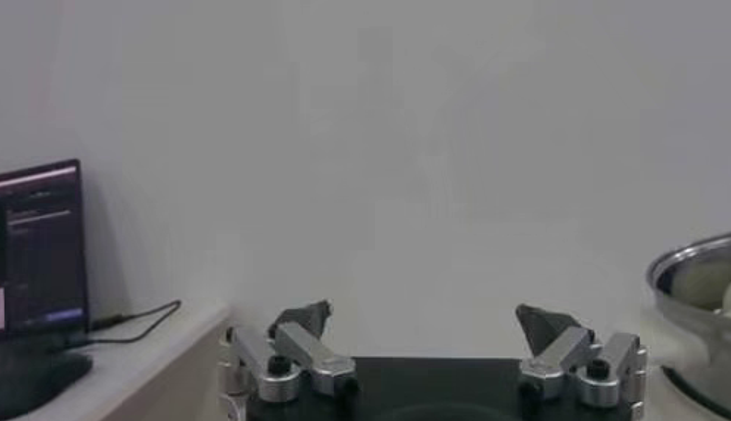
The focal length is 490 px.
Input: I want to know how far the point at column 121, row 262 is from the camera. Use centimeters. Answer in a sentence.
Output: The distance between the lens and the point at column 121, row 262 is 77.9 cm.
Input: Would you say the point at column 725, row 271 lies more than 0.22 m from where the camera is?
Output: yes
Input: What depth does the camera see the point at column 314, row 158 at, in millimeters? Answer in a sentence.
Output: The point at column 314, row 158 lies at roughly 714 mm from the camera.
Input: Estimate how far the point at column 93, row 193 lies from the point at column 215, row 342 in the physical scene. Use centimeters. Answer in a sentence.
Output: The vector from the point at column 215, row 342 to the point at column 93, row 193 has a length of 29.5 cm.
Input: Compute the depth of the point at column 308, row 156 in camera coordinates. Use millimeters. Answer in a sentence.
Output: The camera sees the point at column 308, row 156 at a depth of 715 mm.
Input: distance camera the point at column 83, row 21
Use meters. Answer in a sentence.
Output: Seen from the camera, the point at column 83, row 21 lies at a depth of 0.749 m.
